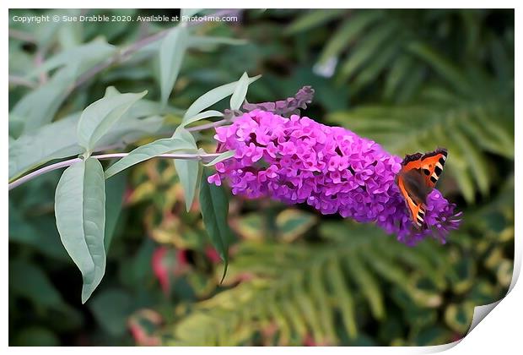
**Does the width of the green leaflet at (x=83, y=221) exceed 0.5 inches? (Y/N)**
Y

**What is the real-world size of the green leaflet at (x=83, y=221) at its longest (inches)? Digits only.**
2.8

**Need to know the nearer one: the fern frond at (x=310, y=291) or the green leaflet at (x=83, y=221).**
green leaflet

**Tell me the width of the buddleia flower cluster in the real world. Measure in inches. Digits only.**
1.8

